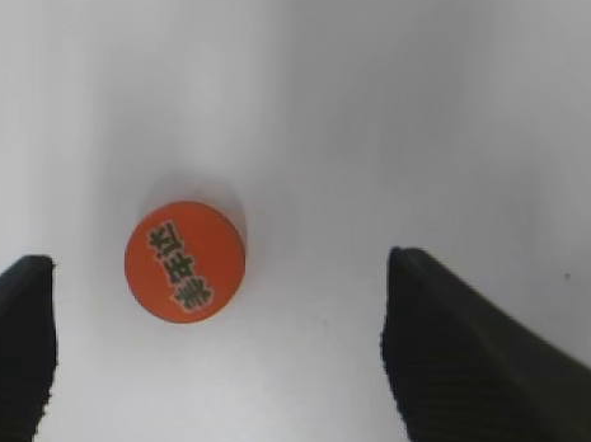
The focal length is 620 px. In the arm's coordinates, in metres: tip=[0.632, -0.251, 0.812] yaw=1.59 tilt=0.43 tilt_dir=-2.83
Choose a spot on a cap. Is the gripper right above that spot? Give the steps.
Cap: pixel (184, 261)
Spot straight below the gripper: (233, 278)
Offset right in the image ≈ -0.012 m
Offset up in the image ≈ 0.004 m
Image right, in the arm's axes = (cos(yaw), sin(yaw)) = (cos(1.59), sin(1.59)) = (-0.019, 1.000)
Image up, in the arm's axes = (-sin(yaw), cos(yaw)) = (-1.000, -0.019)
Move = offset right * image right + offset up * image up = -0.012 * (-0.019, 1.000) + 0.004 * (-1.000, -0.019) = (-0.004, -0.012) m
New position = tip + move = (0.632, -0.251) + (-0.004, -0.012) = (0.628, -0.263) m
Length of the move = sqrt((-0.004)^2 + (-0.012)^2) = 0.013 m
Lined up (within 0.02 m)? 0.013 < 0.02, so yes
